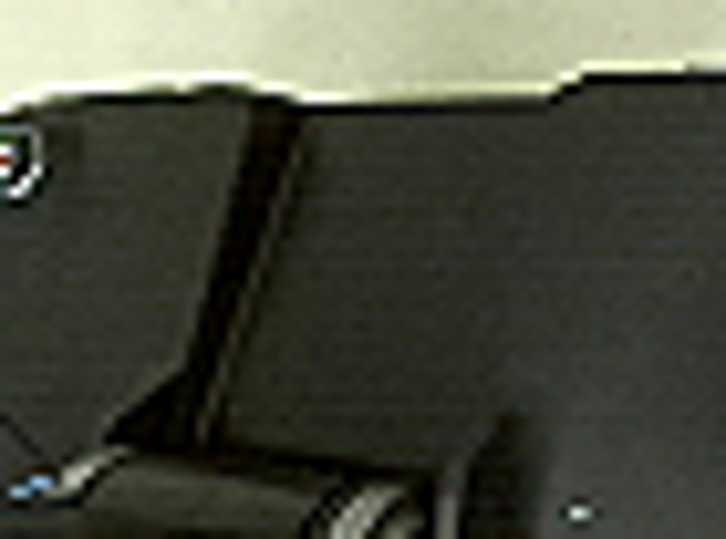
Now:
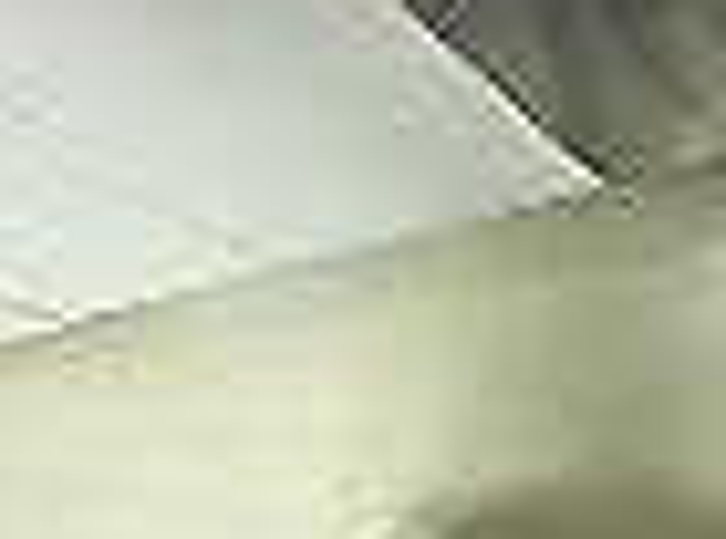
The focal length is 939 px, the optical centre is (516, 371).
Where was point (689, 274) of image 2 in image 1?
out of view
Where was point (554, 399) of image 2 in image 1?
[404, 1]
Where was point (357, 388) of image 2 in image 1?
[148, 0]
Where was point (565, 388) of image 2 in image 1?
out of view
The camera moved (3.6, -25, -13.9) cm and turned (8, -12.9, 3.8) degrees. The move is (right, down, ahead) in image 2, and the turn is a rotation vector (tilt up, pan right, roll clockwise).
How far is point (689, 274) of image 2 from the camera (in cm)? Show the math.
Match in image 1: out of view, so can't triangulate
Depth by eye ≈ 99.9 cm
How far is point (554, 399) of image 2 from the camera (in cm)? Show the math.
Match in image 1: (404, 1)
Lens distortion: small
Corrected for the turn = (404, 1) rotated by (-8, 12.9, -3.8) degrees = (598, 148)
Parallax in y = 148 - 399 = -251 px
Pixels from centre = 148 - 371 = -223 px
Depth = (focal length · move down - pixels from centre · move ahead) / parallax = (939 · (-25) - (-223) · (-13.9)) / (-251) = (-23475 - 3099.7) / (-251) = -26574.7 / (-251) = 105.9 cm
